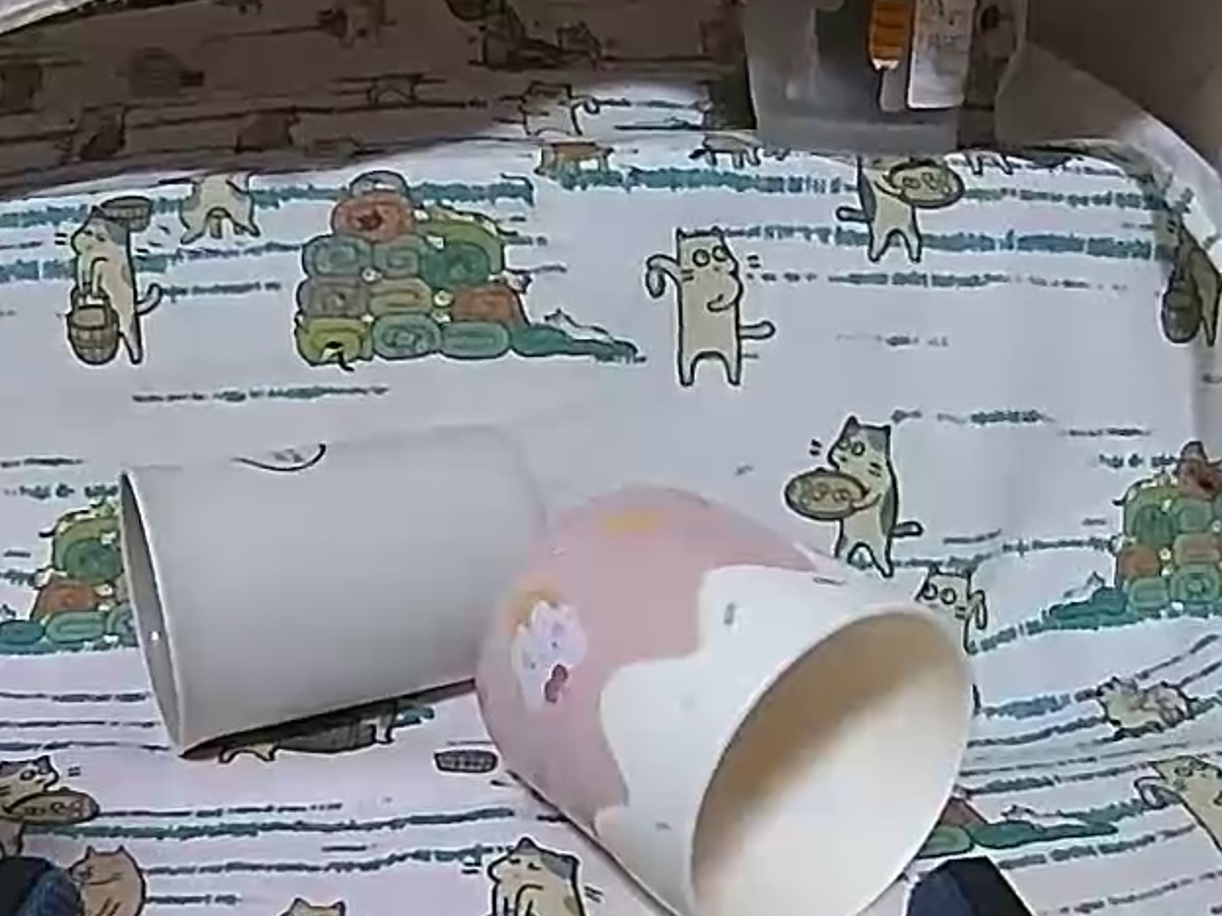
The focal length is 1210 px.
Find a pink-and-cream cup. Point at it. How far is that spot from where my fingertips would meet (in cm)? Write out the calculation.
Where the fingertips would meet: at (508, 875), depth ≈ 12.9 cm
Pink-and-cream cup: at (689, 612), depth ≈ 23.7 cm
Forward = object depth − fingertip depth = 23.7 − 12.9 = 10.8 cm
Right of the fingertips ≈ 3.7 cm
Down from the fingertips ≈ -2.3 cm
Distance = √(forward² + right² + down²) = √(10.8² + 3.7² + (-2.3)²) = 11.6 cm
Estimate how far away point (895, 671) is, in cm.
25.8
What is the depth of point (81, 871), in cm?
28.1
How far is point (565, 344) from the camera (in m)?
0.386
